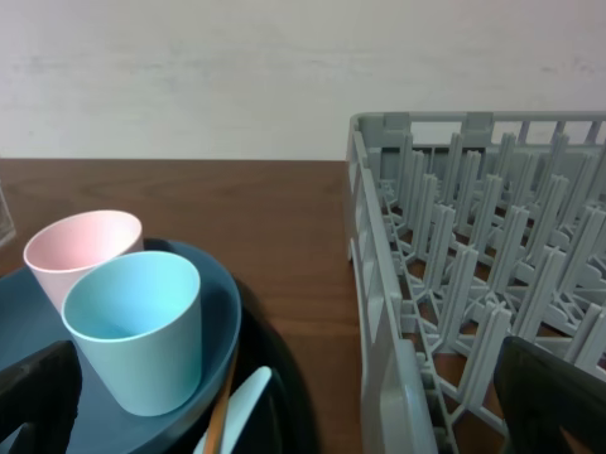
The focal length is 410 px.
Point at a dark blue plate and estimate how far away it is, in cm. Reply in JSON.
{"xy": [4, 325], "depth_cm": 29.5}
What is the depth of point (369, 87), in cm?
54.2
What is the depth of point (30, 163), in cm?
63.1
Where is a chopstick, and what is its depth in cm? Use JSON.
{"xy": [220, 410], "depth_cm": 23.6}
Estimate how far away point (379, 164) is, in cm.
43.9
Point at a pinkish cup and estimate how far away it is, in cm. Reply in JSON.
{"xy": [87, 238], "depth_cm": 30.8}
